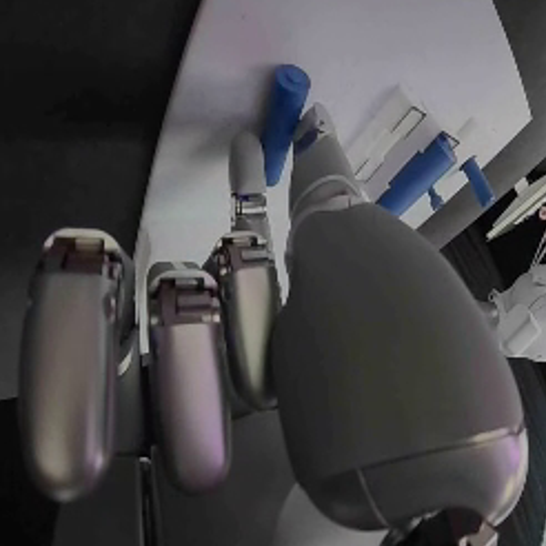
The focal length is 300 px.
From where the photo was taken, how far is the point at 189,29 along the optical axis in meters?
0.09

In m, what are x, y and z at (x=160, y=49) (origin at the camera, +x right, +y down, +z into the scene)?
(-0.040, -0.059, 0.087)

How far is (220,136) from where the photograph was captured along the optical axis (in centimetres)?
12.4

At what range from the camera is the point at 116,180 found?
0.13 m

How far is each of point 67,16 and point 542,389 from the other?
3280mm

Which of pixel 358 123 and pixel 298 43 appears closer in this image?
pixel 298 43

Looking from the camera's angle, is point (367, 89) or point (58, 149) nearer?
point (58, 149)

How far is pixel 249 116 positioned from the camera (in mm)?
121

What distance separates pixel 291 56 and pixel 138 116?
63 mm

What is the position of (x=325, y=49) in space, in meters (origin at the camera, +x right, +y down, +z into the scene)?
(0.020, -0.072, 0.106)

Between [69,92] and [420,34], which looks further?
[420,34]

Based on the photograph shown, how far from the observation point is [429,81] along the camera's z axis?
14.4 centimetres

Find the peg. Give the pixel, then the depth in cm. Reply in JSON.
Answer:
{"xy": [282, 125], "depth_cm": 11.6}

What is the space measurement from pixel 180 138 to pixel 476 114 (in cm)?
22.9

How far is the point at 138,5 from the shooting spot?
2.82 inches

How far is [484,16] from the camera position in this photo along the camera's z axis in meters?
0.11

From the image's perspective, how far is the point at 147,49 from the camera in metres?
0.09
